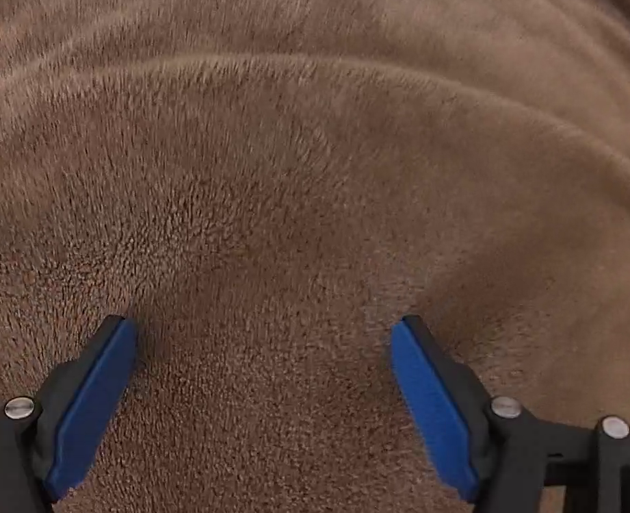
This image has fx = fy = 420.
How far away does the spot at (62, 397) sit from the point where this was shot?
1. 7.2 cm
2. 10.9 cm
1.
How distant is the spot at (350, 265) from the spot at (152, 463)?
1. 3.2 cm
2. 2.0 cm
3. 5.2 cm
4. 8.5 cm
4.
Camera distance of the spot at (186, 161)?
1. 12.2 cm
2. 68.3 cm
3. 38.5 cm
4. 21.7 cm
1.
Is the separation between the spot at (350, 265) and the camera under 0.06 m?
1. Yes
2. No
2.
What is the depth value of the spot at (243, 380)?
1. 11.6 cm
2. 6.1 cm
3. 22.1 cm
1.
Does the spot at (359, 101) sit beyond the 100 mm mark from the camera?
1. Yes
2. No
1.
